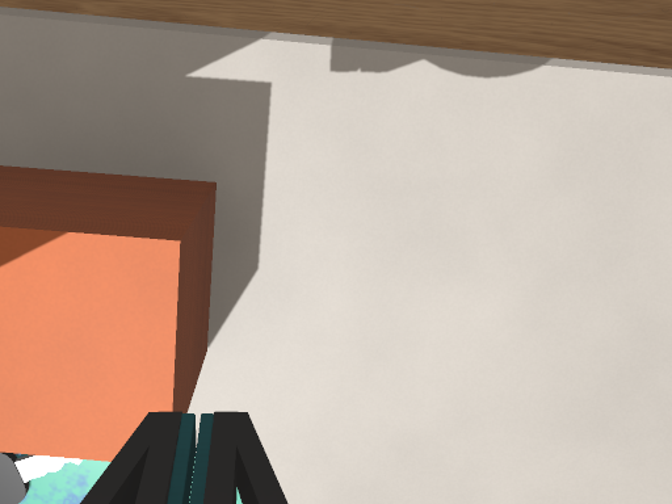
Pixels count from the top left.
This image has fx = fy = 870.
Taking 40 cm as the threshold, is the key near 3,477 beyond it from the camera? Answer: No
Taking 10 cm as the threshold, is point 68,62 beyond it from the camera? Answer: Yes
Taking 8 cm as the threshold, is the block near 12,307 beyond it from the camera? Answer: Yes
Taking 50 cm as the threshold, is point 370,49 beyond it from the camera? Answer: No
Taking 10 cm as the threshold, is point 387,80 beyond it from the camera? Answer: Yes
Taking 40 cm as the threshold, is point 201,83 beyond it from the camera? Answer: No
